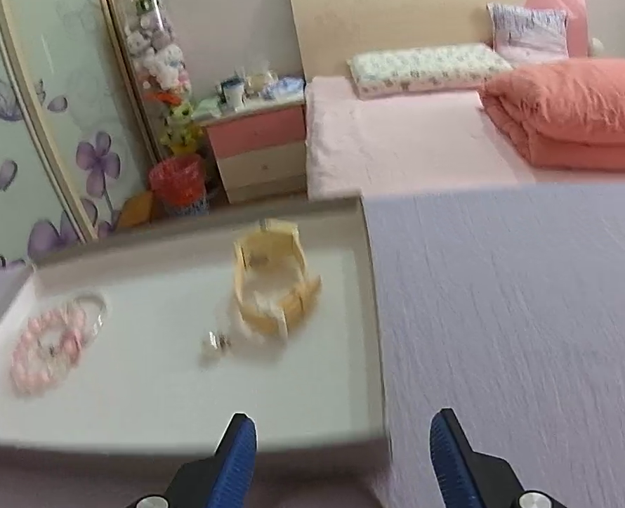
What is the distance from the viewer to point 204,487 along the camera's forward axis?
8.0 cm

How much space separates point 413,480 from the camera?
170mm

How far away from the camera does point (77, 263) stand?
0.361 meters

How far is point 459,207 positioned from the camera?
0.348 metres

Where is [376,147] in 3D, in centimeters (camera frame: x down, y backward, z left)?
(-31.3, -123.5, -18.1)

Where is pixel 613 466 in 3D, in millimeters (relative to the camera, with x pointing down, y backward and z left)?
(94, -147, -139)

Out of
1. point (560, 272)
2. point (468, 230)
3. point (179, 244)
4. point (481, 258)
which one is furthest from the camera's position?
point (179, 244)

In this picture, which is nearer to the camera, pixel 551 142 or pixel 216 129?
pixel 551 142

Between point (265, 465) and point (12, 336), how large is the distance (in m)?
0.288

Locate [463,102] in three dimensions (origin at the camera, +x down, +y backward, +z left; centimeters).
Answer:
(-57.0, -146.4, -54.1)

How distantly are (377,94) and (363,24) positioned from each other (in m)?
0.508

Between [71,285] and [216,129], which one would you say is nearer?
[71,285]

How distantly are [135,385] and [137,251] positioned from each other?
14.2 centimetres

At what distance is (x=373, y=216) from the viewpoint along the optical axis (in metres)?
0.356

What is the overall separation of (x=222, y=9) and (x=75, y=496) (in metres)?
2.158

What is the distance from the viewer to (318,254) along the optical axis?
12.59 inches

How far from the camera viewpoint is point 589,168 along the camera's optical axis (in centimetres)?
95.2

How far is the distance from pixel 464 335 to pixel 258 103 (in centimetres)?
178.7

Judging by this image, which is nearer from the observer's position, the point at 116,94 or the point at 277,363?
the point at 277,363

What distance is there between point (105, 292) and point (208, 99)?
1916mm

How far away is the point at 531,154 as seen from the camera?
102.3cm

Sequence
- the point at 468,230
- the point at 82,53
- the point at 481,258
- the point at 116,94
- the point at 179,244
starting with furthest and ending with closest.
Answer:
the point at 116,94
the point at 82,53
the point at 179,244
the point at 468,230
the point at 481,258

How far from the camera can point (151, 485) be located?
189 millimetres
